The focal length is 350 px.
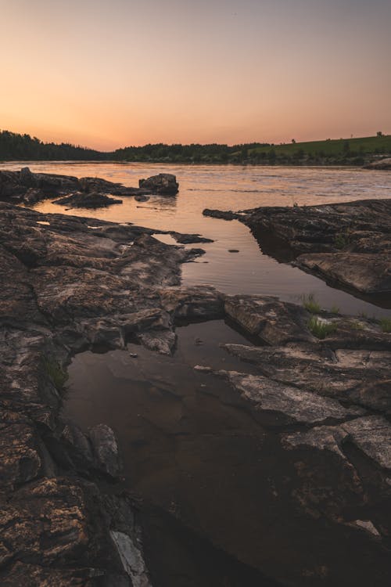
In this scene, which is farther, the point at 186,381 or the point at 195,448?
the point at 186,381

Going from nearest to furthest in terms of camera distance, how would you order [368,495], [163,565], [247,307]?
[163,565]
[368,495]
[247,307]

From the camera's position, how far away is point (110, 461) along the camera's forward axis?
5.57 meters

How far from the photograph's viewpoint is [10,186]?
51375mm

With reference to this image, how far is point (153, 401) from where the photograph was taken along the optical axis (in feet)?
23.8

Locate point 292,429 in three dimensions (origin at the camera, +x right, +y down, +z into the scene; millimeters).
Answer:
(1812, 2525, 6535)

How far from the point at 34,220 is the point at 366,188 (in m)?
53.3

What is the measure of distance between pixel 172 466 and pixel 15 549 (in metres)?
2.71

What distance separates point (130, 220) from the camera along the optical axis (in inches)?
1310

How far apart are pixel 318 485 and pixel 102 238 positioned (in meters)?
18.4

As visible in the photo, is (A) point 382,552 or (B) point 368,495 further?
(B) point 368,495

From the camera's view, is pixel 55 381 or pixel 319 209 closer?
pixel 55 381

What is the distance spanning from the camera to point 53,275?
38.6ft

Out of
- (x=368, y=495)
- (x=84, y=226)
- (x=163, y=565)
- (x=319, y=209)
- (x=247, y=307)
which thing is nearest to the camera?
(x=163, y=565)

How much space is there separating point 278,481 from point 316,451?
962 mm

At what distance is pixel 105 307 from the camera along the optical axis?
34.8ft

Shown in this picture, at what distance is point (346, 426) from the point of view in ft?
21.2

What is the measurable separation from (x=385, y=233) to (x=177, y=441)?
20.6 meters

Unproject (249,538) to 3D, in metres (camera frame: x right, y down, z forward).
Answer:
(0.70, 3.17, 4.56)

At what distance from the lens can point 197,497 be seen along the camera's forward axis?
5.15 metres

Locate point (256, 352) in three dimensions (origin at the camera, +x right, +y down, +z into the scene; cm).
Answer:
(157, 153, 908)

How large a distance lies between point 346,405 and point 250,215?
28052 mm

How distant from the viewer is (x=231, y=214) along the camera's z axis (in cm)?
3553
